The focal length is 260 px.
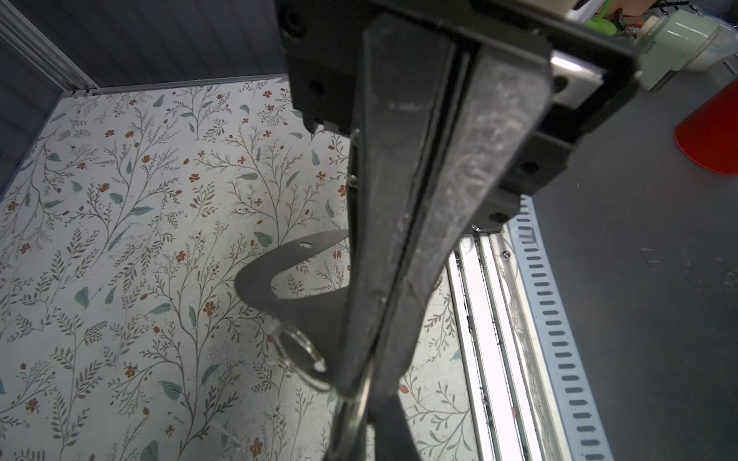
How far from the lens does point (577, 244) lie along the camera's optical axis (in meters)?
0.35

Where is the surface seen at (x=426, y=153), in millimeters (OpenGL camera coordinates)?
(13, 16, -57)

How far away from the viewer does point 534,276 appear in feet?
1.09

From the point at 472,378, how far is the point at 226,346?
296mm

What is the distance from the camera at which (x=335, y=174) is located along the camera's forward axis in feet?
1.35

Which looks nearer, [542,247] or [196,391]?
[196,391]

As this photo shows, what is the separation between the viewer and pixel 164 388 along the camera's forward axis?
30.6cm

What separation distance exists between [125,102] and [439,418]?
28.73 inches

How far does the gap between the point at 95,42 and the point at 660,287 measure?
1.01m

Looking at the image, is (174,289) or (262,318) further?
(174,289)

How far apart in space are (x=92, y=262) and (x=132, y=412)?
0.701ft

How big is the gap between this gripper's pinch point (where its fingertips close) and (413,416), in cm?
23.9

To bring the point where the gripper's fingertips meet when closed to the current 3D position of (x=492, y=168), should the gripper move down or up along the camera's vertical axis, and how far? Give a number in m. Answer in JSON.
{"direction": "up", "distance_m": 0.064}

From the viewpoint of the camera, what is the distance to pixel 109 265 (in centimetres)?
37.3

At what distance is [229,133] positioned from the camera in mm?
459

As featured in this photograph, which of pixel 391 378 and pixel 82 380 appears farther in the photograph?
pixel 82 380

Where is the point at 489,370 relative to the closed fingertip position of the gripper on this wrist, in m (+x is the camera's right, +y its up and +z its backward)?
(0.138, -0.099, -0.202)

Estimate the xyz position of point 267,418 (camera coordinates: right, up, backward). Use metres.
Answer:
(-0.113, -0.196, -0.289)

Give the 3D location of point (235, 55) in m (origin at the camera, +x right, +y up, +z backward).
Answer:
(-0.279, 0.342, -0.542)

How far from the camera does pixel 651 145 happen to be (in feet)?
1.30

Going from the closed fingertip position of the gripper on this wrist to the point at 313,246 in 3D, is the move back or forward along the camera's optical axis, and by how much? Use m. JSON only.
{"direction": "forward", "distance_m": 0.264}

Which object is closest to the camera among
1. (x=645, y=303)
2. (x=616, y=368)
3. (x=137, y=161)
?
(x=616, y=368)

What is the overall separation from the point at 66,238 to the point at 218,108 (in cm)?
30.0

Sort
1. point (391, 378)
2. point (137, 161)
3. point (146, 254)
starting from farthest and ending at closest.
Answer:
point (137, 161) > point (146, 254) > point (391, 378)

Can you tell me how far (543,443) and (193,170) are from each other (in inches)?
22.91

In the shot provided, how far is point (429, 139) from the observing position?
0.06 m

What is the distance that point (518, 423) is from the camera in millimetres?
276
